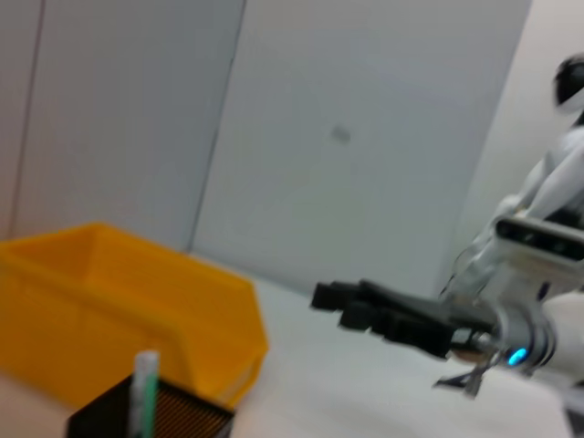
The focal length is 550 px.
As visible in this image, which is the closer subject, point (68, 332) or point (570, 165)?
point (68, 332)

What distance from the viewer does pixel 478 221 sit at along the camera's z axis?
2.664 meters

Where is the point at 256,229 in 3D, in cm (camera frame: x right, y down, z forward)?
(-4.9, 1.3, 92.6)

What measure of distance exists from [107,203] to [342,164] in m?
0.368

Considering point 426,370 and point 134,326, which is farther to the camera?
point 426,370

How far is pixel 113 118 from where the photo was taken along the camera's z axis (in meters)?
0.642

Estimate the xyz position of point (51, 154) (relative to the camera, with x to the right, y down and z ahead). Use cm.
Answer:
(-23.6, -6.8, 56.5)

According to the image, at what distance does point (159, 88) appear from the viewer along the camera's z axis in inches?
28.07

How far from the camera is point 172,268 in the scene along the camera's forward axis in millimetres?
566

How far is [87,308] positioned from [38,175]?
182mm

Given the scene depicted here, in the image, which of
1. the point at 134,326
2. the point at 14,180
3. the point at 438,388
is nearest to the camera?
the point at 134,326

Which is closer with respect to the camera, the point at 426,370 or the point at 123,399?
the point at 123,399

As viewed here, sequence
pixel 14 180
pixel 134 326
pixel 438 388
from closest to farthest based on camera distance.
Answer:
pixel 134 326 < pixel 14 180 < pixel 438 388

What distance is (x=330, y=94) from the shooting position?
2.814ft

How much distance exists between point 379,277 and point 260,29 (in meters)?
0.432

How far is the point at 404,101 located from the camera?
834 mm

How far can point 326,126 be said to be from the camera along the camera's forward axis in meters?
0.868

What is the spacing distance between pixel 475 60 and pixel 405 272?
0.331 meters

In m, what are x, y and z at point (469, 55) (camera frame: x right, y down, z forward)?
(0.262, -0.239, 0.803)

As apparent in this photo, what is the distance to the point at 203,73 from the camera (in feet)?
2.670

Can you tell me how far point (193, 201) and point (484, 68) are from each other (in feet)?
1.604

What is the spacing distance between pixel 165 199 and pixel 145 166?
0.311 ft

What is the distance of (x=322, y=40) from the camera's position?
0.847 meters
